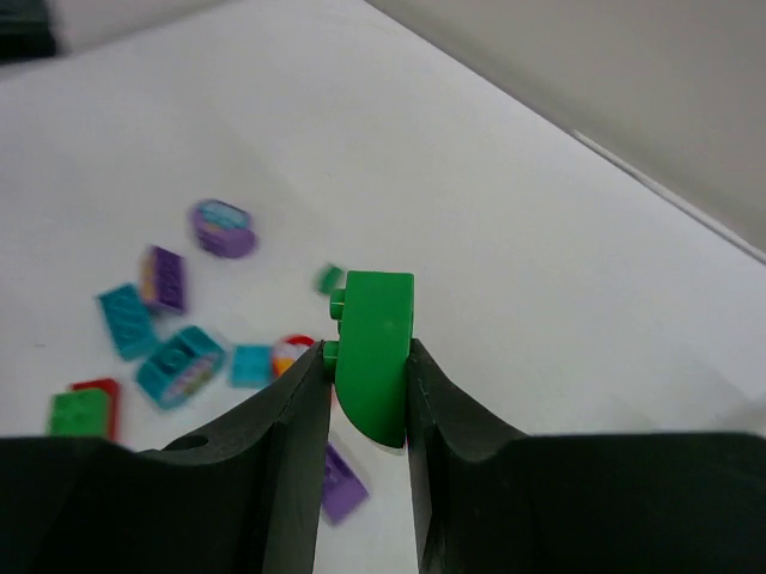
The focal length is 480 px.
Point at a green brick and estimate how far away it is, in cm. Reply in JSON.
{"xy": [374, 353], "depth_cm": 12.8}
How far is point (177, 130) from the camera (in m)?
0.554
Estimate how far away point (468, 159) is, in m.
0.544
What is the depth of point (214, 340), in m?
0.410
